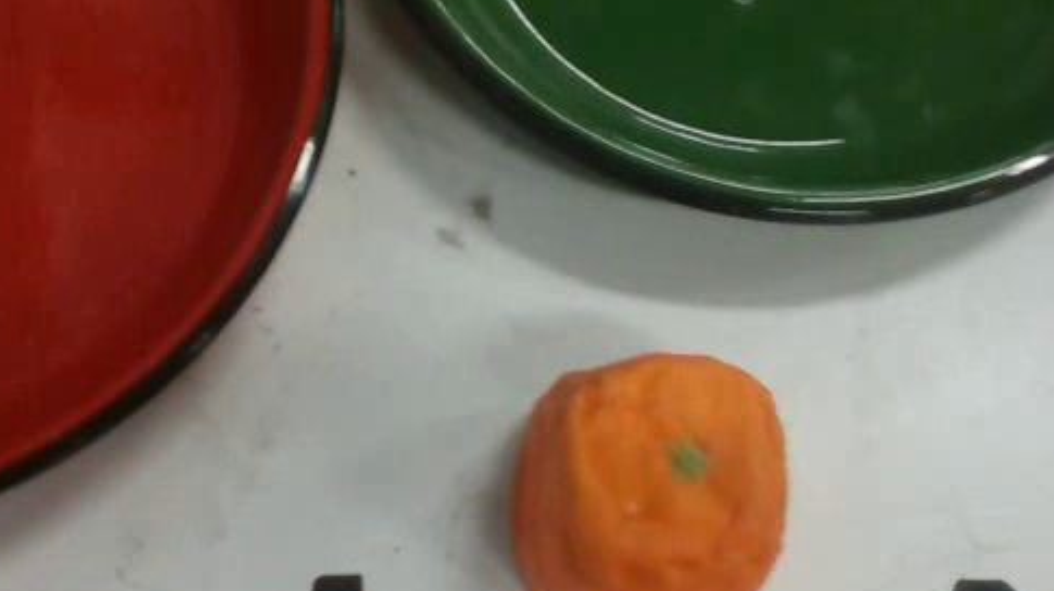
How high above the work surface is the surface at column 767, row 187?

3.1 centimeters.

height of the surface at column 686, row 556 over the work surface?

5.0 centimeters.

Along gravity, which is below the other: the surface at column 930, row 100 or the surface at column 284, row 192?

The surface at column 930, row 100.

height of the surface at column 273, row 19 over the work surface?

1.7 centimeters.

